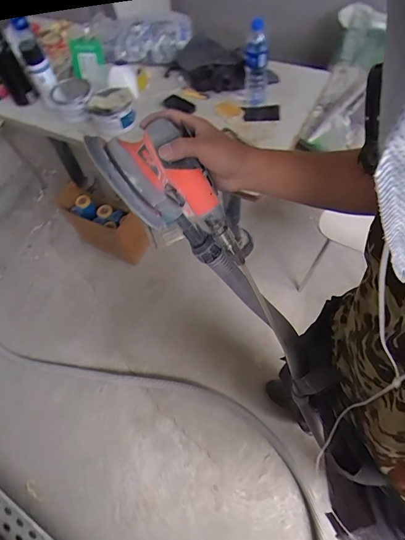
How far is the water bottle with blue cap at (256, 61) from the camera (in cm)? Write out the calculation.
Endpoints: (256, 17), (256, 105)
Physical size ≈ 26.7 cm
Apparent size = 105 - 17 = 88 px
Focal length ≈ 370 px
Depth = focal length · physical size / apparent size = 370 · 26.7 / 88 = 112.3 cm
